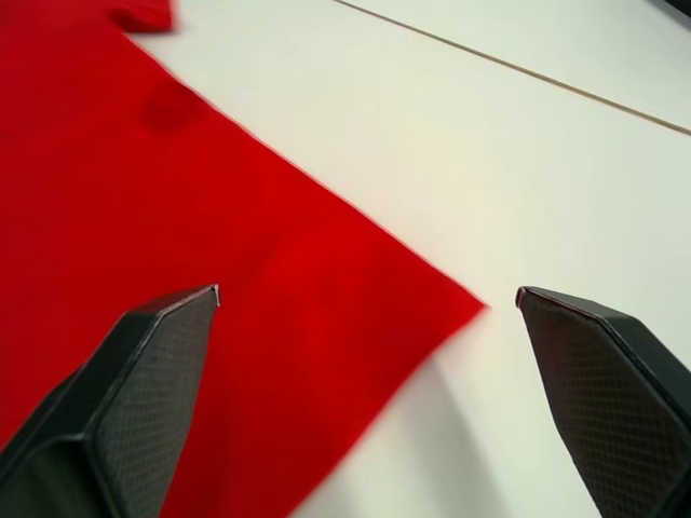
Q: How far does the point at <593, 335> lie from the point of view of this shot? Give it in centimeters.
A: 7.1cm
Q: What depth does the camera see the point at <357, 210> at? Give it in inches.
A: 7.3in
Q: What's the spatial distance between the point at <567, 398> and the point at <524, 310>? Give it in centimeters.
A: 2.6cm
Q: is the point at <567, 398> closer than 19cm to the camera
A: yes
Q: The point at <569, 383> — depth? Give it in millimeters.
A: 79mm
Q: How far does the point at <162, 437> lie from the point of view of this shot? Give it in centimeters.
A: 7.0cm
